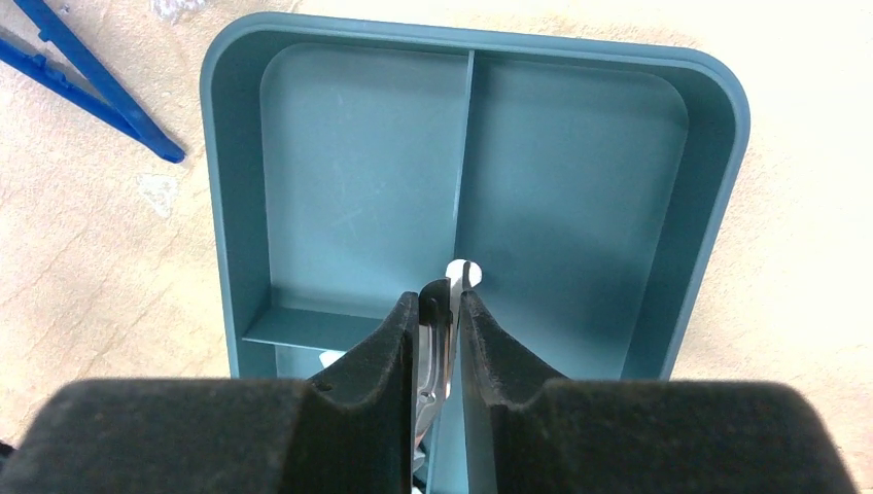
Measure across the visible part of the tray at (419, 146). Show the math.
Real size ≈ 15.6 cm
Edge pixels: (212, 195), (727, 197)
Size in the image = √((727 - 212)² + (197 - 195)²) = 515 px
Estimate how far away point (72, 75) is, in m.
0.158
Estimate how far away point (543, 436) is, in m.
0.039
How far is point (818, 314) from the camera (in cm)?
16.7
